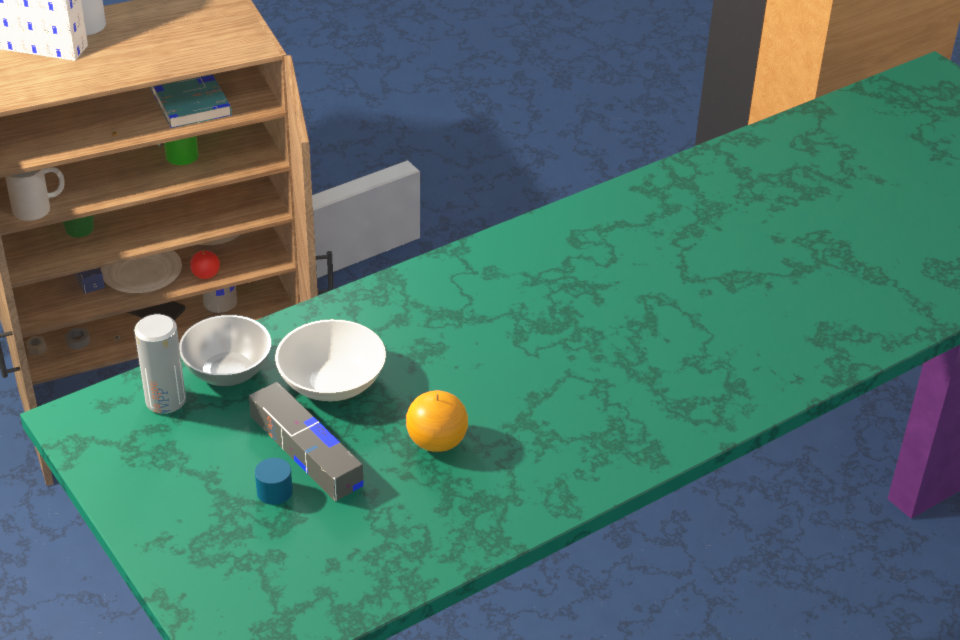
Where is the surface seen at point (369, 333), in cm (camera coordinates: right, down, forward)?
(-15.1, 1.8, 222.8)

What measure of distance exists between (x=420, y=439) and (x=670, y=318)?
0.455m

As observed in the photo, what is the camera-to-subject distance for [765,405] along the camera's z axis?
7.220ft

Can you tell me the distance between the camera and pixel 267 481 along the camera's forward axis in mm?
2020

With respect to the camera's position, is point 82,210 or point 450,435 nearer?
point 450,435

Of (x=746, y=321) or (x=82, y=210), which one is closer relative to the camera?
(x=746, y=321)

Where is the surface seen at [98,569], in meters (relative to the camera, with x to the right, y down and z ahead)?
(-0.719, 0.470, 3.083)

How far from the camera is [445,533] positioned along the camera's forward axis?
79.26 inches

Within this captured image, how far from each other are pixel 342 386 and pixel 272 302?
1501 millimetres

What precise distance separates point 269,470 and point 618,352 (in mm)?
534

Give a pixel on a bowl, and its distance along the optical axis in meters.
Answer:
[330,359], 2.245 meters

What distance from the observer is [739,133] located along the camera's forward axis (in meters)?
2.699

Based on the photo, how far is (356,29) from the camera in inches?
181.49

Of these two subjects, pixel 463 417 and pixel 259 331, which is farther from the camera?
pixel 259 331

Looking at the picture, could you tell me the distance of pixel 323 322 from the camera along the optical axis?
2.240 metres

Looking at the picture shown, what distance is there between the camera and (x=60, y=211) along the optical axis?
10.677 feet

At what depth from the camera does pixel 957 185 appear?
8.528 ft

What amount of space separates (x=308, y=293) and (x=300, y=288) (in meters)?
0.275
